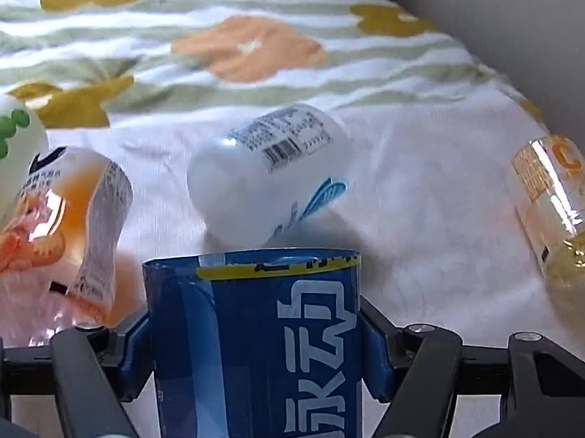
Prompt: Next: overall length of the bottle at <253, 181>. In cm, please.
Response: Somewhere around 8.8 cm.

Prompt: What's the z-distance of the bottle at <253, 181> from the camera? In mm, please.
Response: Around 224 mm.

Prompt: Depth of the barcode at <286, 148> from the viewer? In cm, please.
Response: That's 23.8 cm.

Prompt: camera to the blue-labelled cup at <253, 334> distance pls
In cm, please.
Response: Its depth is about 10.7 cm.

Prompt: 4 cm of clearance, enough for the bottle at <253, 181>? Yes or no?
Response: No.

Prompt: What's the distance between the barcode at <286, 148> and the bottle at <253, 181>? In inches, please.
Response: Looks like 1.0 in.

